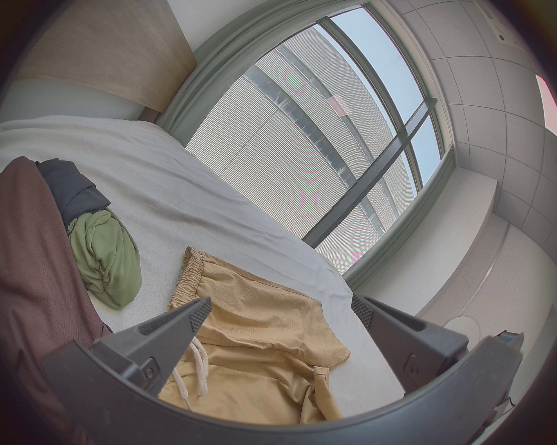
Looking at the point at (x=385, y=282) and the point at (x=170, y=264), the camera sits closer to the point at (x=170, y=264).
Looking at the point at (x=390, y=222) and the point at (x=386, y=135), the camera sits closer to the point at (x=386, y=135).
Looking at the point at (x=359, y=279) and the point at (x=314, y=286), the camera sits closer to the point at (x=314, y=286).
The depth of the point at (x=281, y=180) is 1.21 meters.
A straight line from the point at (x=170, y=264) to the point at (x=390, y=222) would be 2.17 meters long.
